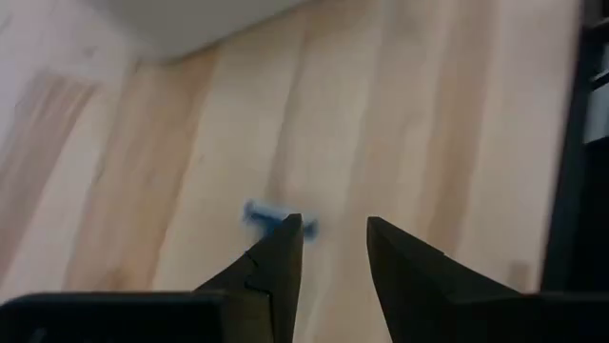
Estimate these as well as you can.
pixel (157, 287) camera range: 15.9 centimetres.
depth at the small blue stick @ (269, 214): 16.8 centimetres.
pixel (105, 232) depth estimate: 15.6 centimetres.
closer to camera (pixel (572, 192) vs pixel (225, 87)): Pixel (225, 87).
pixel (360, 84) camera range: 18.5 centimetres.
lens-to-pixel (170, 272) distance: 16.1 centimetres.
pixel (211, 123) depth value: 16.8 centimetres.
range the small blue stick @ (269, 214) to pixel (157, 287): 6.9 centimetres.
